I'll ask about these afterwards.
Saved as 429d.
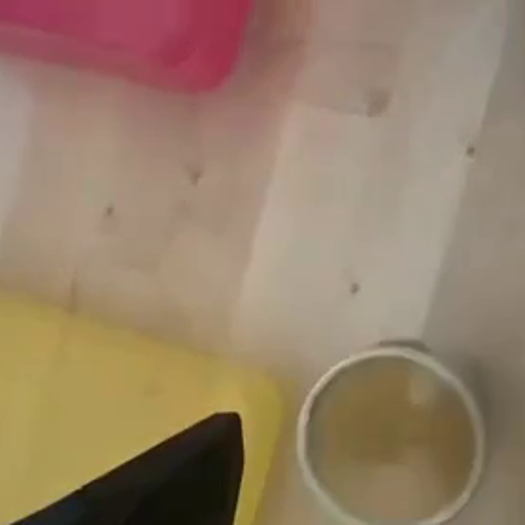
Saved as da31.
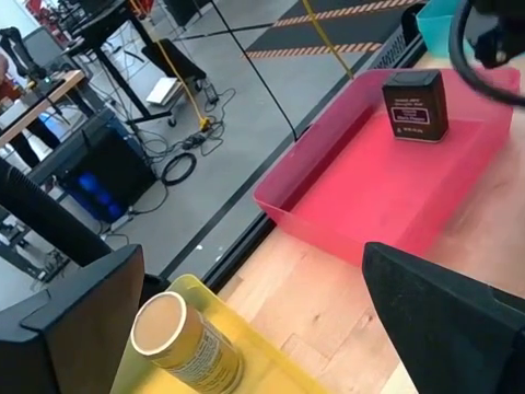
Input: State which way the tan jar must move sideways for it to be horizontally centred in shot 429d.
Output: Left.
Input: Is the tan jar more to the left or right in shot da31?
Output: Left.
